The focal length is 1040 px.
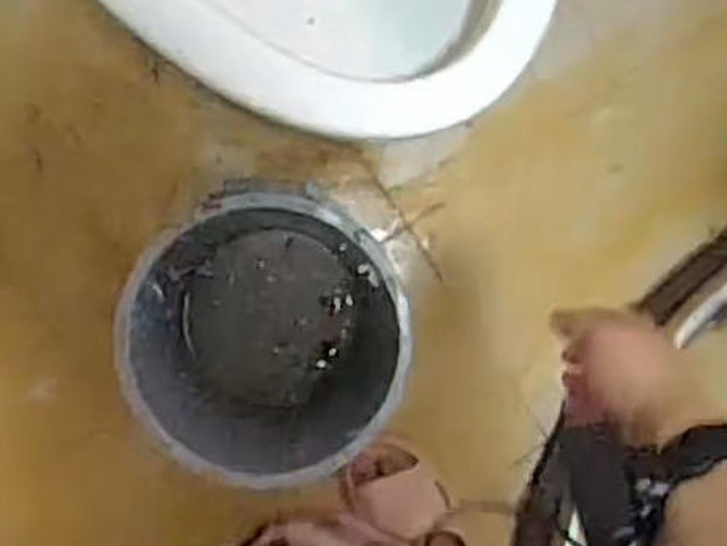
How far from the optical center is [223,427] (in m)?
1.17

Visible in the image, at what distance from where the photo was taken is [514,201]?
1.19m

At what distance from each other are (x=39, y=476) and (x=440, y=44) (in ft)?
2.32

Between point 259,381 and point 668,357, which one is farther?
point 259,381

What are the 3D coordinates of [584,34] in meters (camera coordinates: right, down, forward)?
(0.273, -0.293, 1.277)

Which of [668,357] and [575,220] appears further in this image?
[575,220]

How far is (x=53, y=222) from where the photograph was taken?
120.1 centimetres

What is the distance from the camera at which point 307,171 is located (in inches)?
46.68

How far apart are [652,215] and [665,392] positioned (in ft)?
2.51

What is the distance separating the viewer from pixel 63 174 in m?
1.20

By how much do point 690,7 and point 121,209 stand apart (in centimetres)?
71.4

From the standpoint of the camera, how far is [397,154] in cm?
119.0

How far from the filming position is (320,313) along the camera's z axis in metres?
1.19

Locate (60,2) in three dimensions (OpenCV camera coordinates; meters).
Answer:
(-0.330, -0.294, 1.153)

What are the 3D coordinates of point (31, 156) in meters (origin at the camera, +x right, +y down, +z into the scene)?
(-0.374, -0.131, 1.189)

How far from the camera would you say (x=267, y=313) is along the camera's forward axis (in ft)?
3.87

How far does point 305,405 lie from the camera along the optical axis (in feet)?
3.90

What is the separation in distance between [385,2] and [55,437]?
2.142ft

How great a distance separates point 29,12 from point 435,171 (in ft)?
1.57

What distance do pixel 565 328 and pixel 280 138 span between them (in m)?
0.60
